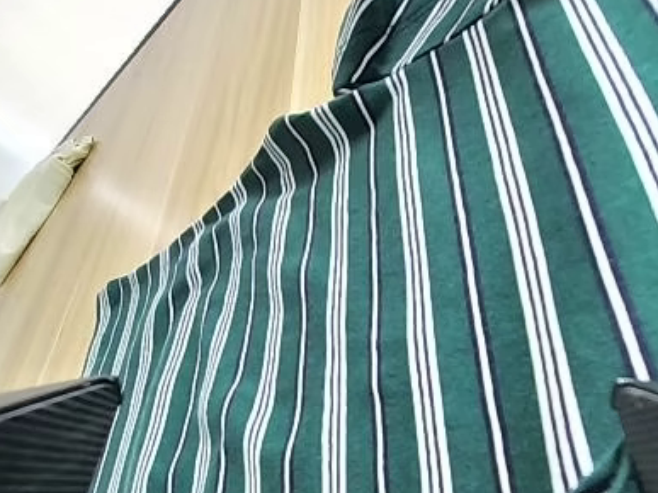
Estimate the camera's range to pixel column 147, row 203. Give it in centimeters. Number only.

42.5

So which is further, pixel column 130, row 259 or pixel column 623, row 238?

pixel column 130, row 259

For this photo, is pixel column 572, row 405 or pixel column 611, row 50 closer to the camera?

pixel column 572, row 405

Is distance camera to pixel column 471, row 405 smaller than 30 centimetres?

Yep.

